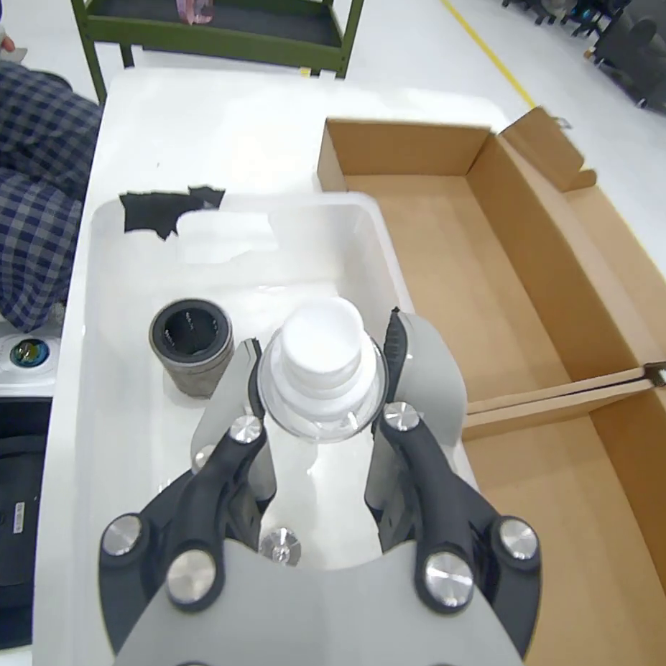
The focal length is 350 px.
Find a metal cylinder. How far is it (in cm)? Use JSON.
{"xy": [192, 332], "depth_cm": 24.9}
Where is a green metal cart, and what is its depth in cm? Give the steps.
Pixel: (310, 45)
Endpoints: (81, 39), (353, 39)
Size in pixels = 353 - 81 = 272 px
Physical size ≈ 64.5 cm
Depth = focal length · physical size / size in pixels = 350 · 64.5 / 272 = 83.0 cm
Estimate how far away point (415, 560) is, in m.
0.061
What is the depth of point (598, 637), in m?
0.236
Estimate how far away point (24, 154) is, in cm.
45.0
